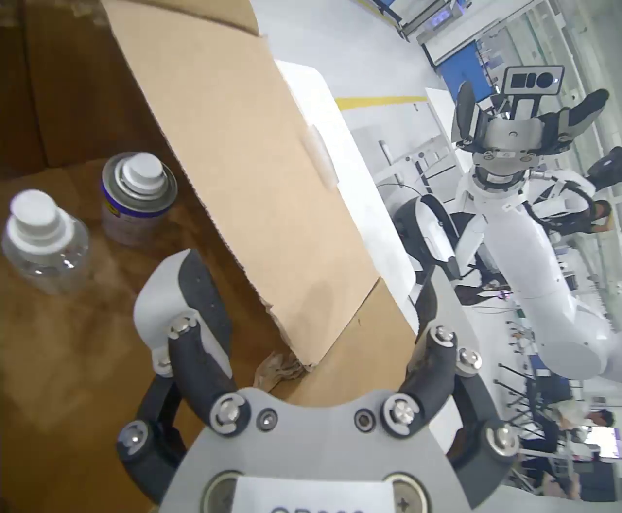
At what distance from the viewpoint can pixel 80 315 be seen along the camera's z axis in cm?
17.9

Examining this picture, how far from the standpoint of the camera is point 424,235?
1.673 meters

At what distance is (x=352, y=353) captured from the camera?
0.523 feet

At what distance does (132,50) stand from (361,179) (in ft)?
1.632

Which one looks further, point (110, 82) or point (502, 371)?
point (502, 371)

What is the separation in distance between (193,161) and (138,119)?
0.141 metres

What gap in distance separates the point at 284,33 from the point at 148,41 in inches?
86.31

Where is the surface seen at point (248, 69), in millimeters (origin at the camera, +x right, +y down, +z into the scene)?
(-49, -134, 160)

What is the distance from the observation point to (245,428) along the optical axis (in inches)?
2.18

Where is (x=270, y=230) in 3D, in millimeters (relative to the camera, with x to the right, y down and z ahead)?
(-28, -16, 139)

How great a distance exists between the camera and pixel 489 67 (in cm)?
473.4

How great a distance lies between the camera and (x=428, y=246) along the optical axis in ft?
5.503

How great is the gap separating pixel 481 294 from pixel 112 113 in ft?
9.509

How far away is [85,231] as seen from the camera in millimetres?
128

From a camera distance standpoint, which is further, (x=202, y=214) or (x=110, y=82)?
(x=202, y=214)

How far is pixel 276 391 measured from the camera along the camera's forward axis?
128mm

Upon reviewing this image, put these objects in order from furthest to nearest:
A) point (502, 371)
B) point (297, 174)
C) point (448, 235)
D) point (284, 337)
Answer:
point (502, 371), point (448, 235), point (297, 174), point (284, 337)

